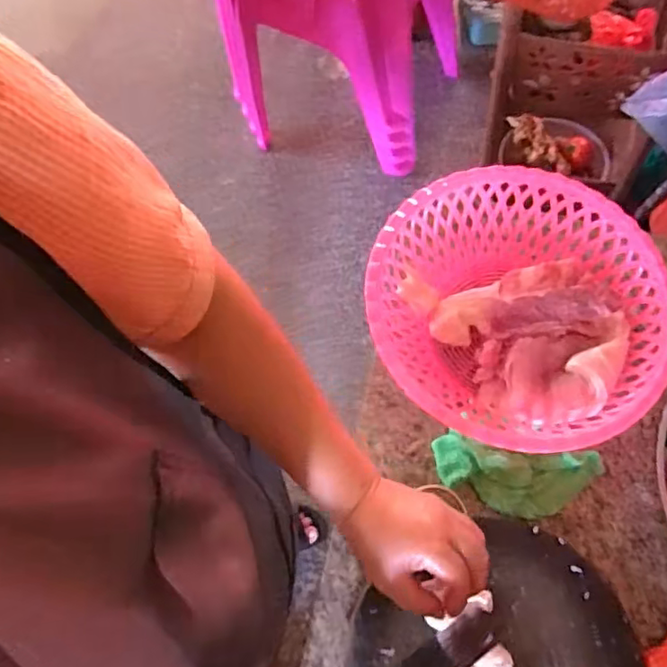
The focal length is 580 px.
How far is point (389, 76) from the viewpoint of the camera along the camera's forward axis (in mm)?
1360

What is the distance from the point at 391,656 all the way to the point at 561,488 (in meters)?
0.233

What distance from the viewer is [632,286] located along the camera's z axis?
1.977 ft

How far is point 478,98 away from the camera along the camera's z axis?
1.608m

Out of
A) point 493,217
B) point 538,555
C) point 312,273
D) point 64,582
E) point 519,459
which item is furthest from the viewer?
point 312,273

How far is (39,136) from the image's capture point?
8.81 inches

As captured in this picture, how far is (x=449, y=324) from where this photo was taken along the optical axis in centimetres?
62.5

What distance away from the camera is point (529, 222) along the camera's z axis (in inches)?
25.98

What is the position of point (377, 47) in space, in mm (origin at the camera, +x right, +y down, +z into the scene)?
(102, -663, 1310)

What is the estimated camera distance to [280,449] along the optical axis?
46.2 cm

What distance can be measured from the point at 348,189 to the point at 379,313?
42.92 inches

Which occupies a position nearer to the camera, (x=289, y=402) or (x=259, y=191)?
(x=289, y=402)

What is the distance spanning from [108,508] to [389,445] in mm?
408

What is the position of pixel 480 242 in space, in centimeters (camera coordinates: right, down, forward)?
(17.7, -11.0, 68.1)

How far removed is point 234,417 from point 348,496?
4.54 inches

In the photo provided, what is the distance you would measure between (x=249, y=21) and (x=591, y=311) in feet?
3.631

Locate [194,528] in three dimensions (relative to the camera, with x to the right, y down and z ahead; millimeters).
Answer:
(-70, 99, 311)

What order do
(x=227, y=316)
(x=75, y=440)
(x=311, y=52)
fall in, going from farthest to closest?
(x=311, y=52), (x=227, y=316), (x=75, y=440)

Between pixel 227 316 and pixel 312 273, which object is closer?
pixel 227 316

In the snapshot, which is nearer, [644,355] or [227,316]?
[227,316]

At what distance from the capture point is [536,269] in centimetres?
62.9

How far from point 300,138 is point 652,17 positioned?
101.5 centimetres

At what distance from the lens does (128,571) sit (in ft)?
0.840
